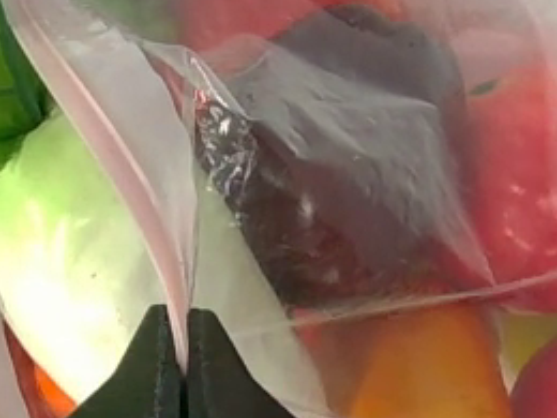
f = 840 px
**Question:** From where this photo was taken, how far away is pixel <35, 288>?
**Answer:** 169 millimetres

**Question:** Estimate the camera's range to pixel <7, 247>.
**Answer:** 171 millimetres

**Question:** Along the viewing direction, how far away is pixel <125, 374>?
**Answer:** 110 millimetres

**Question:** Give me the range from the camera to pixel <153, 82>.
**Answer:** 158 millimetres

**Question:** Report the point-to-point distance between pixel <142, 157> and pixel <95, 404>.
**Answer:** 52 millimetres

